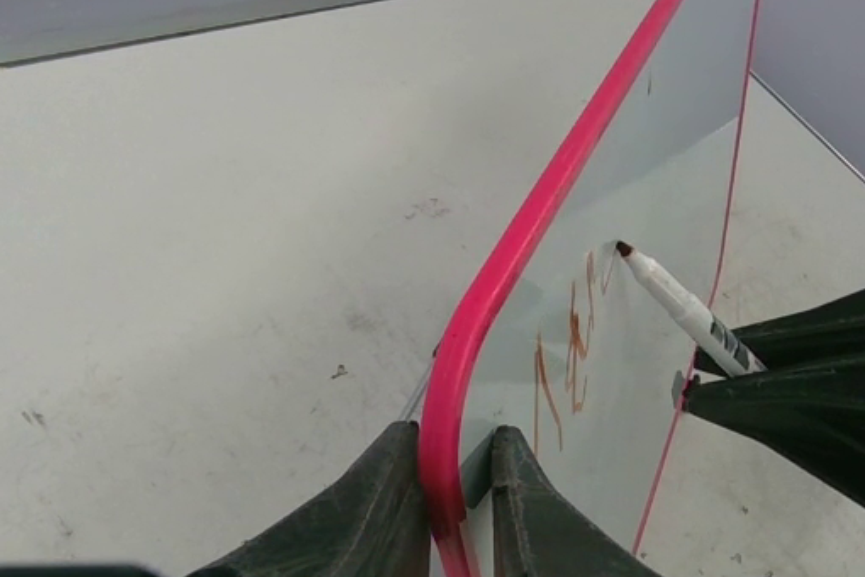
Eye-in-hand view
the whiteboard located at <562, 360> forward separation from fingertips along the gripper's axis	3.6 cm
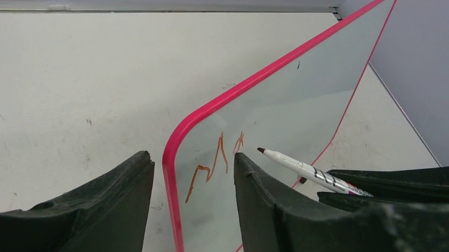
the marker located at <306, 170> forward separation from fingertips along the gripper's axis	1.4 cm
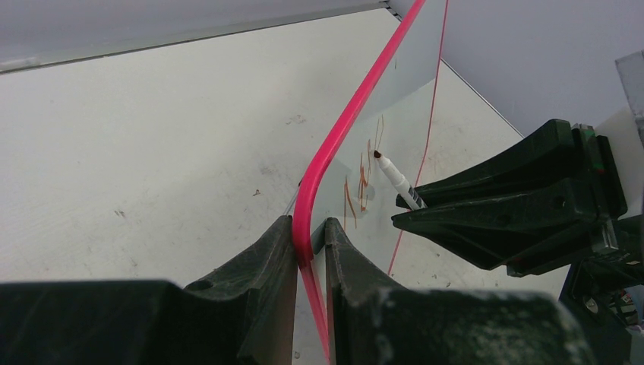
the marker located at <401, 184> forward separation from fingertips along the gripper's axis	6.7 cm
